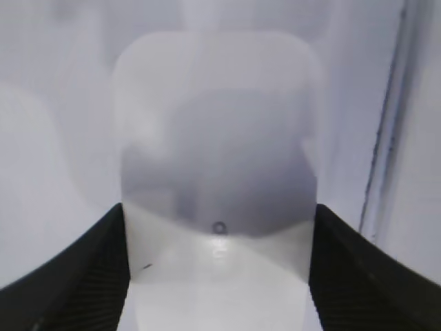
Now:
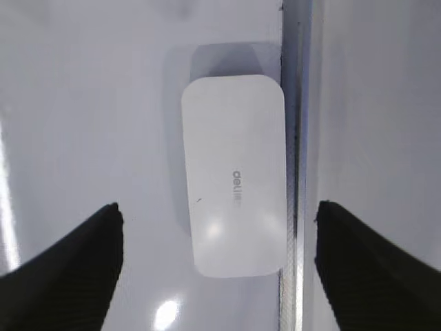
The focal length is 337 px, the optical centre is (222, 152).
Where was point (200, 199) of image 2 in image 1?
hidden
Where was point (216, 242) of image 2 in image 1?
hidden
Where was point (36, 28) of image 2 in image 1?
out of view
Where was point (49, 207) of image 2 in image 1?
hidden
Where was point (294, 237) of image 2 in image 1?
hidden
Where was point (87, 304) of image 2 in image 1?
on the gripper
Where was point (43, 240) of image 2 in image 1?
hidden
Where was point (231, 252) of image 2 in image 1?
hidden
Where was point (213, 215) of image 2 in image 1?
hidden
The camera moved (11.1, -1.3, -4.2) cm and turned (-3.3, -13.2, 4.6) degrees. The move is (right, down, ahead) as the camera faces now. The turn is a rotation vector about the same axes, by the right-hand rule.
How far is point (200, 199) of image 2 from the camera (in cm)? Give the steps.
In image 1: hidden, so can't triangulate
Estimated depth ≈ 22.4 cm
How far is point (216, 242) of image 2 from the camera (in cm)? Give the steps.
In image 1: hidden, so can't triangulate
Estimated depth ≈ 23.3 cm
